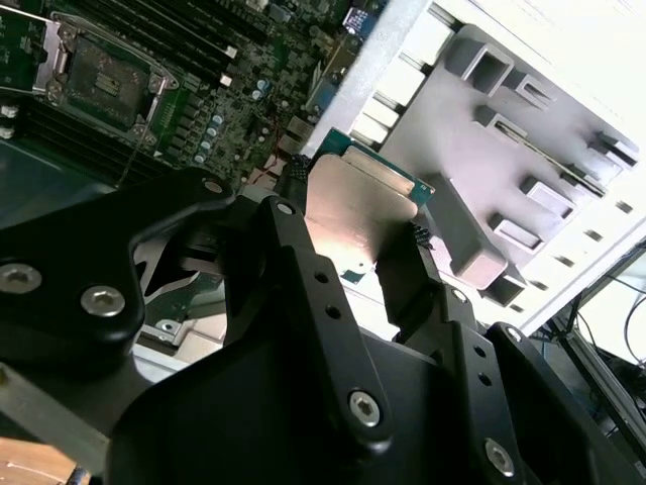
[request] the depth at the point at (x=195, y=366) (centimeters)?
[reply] The point at (x=195, y=366) sits about 6.6 centimeters away.
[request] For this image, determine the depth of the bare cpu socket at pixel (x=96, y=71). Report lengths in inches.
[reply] Maybe 12.8 inches.
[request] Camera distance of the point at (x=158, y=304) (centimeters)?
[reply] Close to 29.1 centimeters.
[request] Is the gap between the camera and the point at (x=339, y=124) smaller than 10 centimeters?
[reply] no
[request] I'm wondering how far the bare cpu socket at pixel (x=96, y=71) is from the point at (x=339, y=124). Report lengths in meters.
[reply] It comes to 0.243 meters.
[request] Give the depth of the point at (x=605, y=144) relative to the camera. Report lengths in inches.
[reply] I'd say 14.1 inches.
